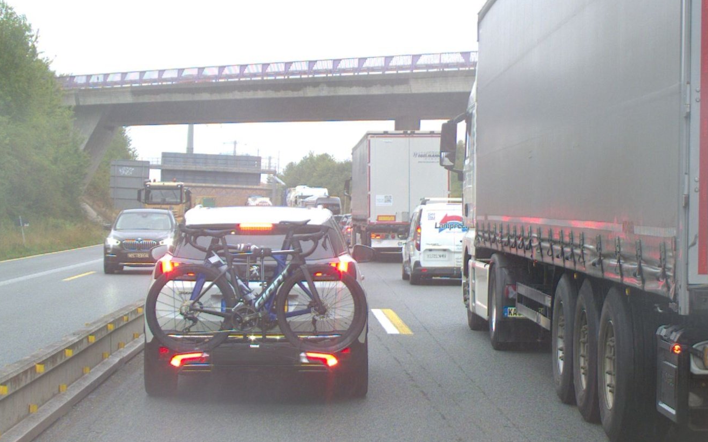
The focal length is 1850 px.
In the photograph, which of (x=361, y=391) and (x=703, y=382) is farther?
(x=361, y=391)

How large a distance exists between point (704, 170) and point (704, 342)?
85 centimetres

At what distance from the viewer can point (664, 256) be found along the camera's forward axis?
915 cm

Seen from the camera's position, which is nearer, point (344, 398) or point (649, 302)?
point (649, 302)

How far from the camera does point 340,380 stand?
13.6m

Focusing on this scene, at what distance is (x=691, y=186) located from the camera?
9.17 meters

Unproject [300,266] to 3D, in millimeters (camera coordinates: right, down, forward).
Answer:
(-398, 340, 13856)

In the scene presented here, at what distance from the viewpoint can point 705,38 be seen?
359 inches

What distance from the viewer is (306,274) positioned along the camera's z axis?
44.8 ft

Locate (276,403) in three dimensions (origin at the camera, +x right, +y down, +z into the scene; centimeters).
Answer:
(-58, 136, 1380)

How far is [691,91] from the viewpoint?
9.15m

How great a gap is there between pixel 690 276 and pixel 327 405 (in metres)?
4.93

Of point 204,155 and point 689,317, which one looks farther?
point 204,155

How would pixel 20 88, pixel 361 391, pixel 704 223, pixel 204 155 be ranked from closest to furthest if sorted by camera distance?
1. pixel 704 223
2. pixel 204 155
3. pixel 361 391
4. pixel 20 88

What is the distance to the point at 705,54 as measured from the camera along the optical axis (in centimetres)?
915

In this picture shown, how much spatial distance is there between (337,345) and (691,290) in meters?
4.96

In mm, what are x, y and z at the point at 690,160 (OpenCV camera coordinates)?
(1676, -299, 9221)

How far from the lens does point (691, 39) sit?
918 centimetres

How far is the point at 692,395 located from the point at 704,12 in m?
1.88

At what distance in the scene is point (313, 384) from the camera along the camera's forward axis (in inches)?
544

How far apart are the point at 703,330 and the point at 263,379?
5313mm

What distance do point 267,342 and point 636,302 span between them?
4923mm

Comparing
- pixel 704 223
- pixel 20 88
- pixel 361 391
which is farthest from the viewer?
pixel 20 88
